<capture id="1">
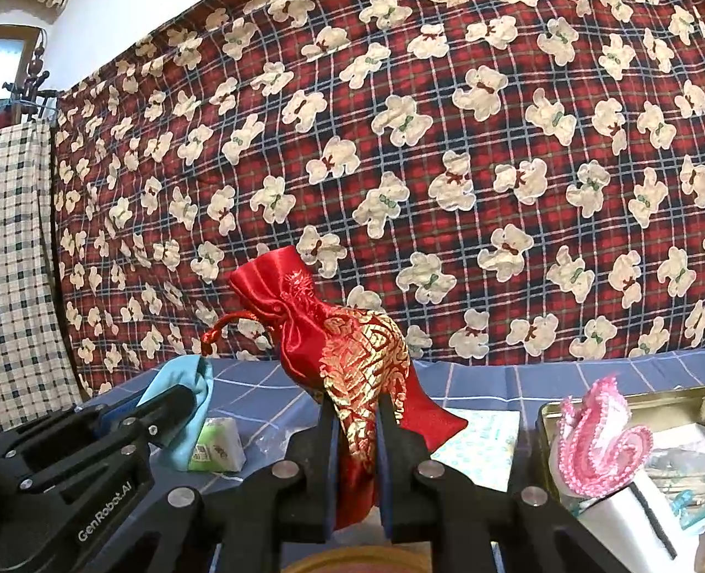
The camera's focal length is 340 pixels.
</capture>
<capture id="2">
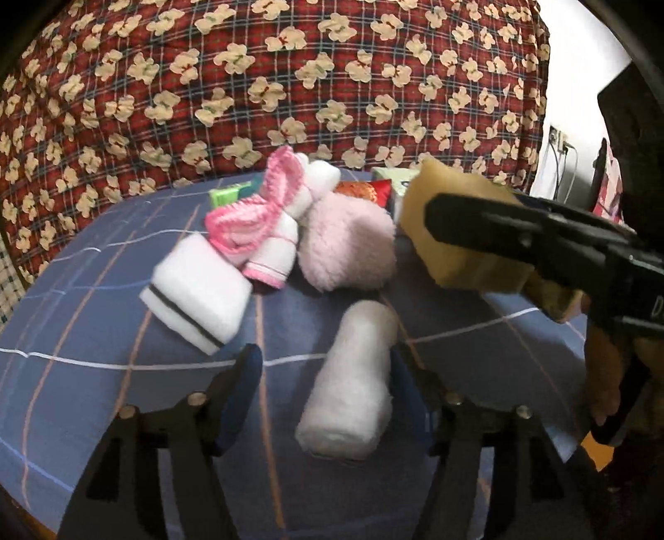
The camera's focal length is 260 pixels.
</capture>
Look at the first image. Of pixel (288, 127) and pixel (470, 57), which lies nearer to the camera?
Pixel (470, 57)
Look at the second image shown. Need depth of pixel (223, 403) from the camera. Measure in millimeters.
72 millimeters
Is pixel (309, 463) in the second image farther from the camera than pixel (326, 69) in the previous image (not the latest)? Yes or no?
No
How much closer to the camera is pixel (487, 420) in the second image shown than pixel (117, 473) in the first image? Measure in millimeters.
22 millimeters
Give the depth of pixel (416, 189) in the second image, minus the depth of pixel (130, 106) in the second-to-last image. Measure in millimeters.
-449 millimeters
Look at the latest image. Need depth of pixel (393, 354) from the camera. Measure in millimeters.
108 millimeters
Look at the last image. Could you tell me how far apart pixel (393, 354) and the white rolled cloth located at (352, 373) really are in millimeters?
22 millimeters
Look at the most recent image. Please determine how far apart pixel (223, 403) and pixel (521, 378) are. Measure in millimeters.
169 millimeters
